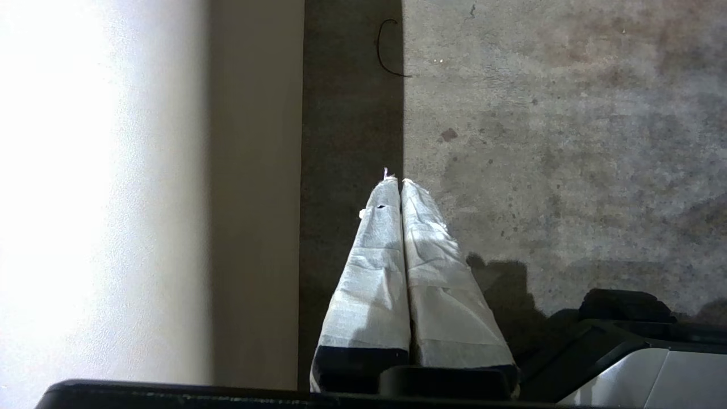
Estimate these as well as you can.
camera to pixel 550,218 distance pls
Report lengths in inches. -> 22.5
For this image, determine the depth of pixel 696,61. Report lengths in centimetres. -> 55.5
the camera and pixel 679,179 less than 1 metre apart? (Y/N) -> Y
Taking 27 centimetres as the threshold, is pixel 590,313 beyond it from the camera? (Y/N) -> Y
